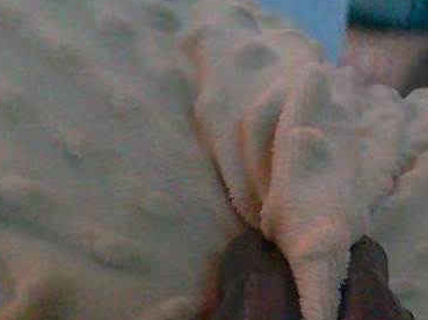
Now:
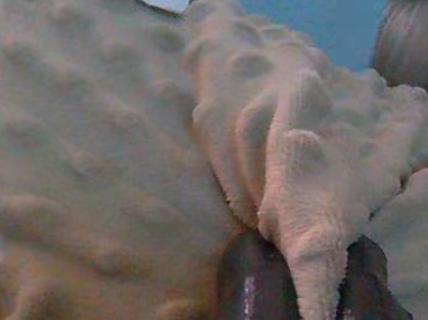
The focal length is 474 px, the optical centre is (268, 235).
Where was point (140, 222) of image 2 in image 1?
moved
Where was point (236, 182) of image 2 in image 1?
moved
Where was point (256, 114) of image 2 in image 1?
moved
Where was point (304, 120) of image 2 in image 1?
moved
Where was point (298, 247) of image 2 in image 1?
moved
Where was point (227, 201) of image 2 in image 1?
moved
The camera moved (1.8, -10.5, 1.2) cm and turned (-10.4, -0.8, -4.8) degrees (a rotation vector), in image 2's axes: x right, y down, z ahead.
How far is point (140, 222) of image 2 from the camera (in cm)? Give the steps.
Match in image 1: it moved, so can't triangulate
Depth by eye ~ 9.8 cm
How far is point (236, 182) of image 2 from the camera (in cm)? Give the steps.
Match in image 1: it moved, so can't triangulate
Depth by eye ~ 10.5 cm
